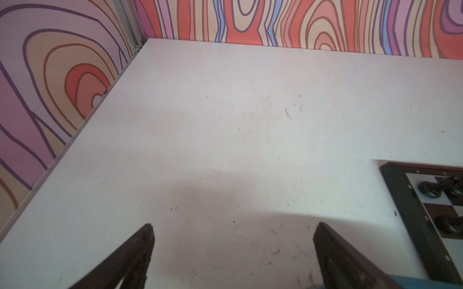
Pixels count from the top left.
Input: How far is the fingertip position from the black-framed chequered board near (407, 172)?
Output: 23.3 cm
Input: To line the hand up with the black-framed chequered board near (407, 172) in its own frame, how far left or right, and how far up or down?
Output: 21.2 cm to the right and 2.8 cm down
